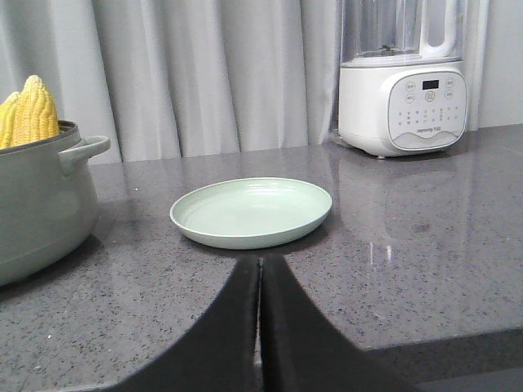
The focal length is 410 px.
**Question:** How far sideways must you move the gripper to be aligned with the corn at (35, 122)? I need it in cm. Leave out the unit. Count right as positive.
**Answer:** -25

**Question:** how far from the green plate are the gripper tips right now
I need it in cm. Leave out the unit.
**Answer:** 41

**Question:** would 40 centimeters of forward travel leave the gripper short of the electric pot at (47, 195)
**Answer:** No.

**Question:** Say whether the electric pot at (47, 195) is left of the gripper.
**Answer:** Yes.

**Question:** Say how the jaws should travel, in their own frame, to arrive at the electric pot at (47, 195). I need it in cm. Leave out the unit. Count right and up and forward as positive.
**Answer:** (-21, -8, 27)

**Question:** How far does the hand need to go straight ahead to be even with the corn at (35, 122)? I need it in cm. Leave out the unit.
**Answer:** 36

